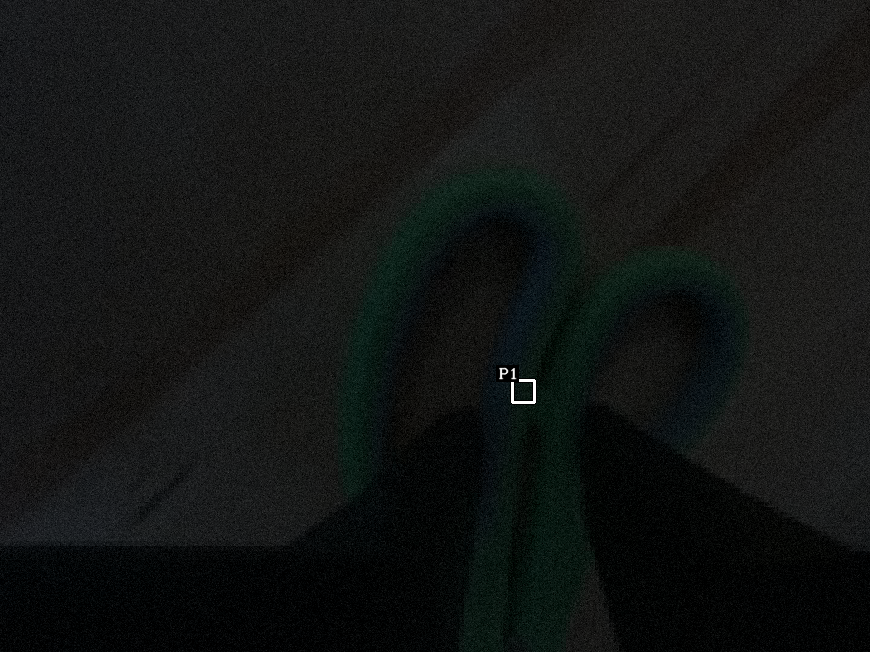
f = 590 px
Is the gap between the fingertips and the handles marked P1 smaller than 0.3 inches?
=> No.
